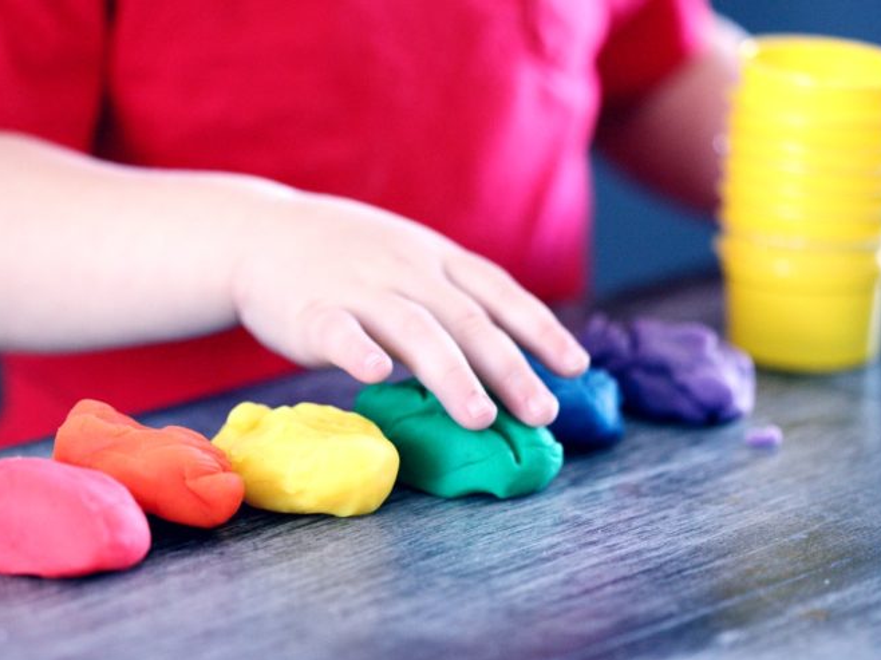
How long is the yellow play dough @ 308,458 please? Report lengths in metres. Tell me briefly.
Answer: About 0.050 m, I think.
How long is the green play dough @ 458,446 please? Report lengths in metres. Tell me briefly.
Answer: About 0.058 m, I think.
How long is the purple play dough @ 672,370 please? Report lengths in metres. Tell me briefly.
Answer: About 0.055 m, I think.
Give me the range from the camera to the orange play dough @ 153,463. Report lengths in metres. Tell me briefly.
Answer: I'd say 0.606 m.
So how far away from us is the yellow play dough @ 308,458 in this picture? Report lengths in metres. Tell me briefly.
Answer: Approximately 0.613 m.
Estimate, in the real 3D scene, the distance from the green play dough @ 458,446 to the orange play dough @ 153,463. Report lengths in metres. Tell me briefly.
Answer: I get 0.086 m.
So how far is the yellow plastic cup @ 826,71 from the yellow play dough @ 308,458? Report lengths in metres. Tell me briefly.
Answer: approx 0.282 m
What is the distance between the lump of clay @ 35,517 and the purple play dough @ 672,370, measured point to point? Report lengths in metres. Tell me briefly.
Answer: ~0.215 m
